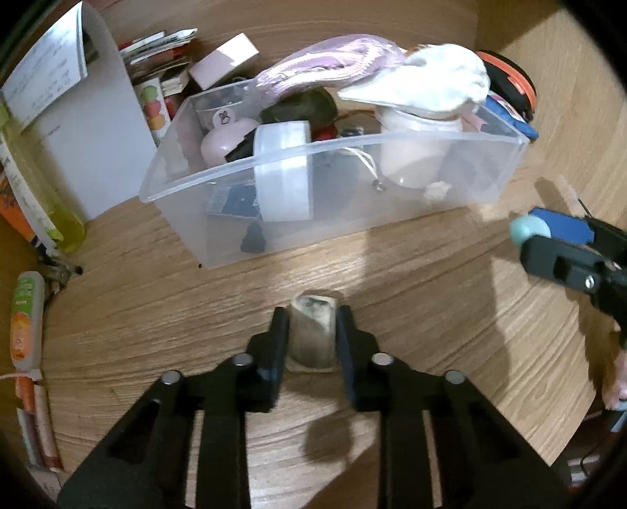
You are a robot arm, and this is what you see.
> What distance is the small grubby white block near (312, 335) from the camera at? I need it in centimeters.
roughly 11.4 cm
> What distance is point (162, 325) from the camera at? I need it in centimeters.
roughly 12.7 cm
> What distance is the wooden tabletop near (431, 282) from the camera at? I need it in centimeters.
roughly 14.0 cm
> What distance is point (414, 230) from the camera at? I need it in centimeters.
roughly 16.4 cm
> What distance is point (430, 395) from the camera at? I need it in centimeters.
roughly 6.0 cm
> What distance is point (198, 204) from the camera at? I need it in centimeters.
roughly 10.2 cm
